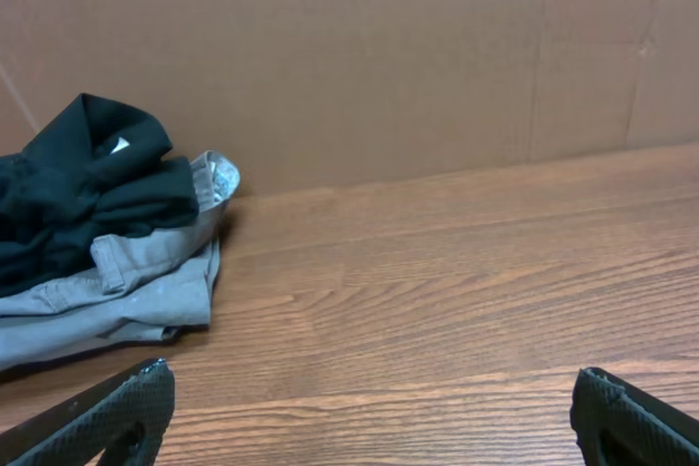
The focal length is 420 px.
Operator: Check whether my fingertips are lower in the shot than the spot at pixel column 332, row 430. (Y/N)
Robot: N
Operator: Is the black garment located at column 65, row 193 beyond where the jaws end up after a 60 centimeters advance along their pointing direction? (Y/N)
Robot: N
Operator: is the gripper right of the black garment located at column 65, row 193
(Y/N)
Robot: Y
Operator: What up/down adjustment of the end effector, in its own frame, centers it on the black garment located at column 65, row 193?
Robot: down by 5.2 centimeters
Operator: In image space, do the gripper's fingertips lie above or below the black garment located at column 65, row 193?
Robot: below
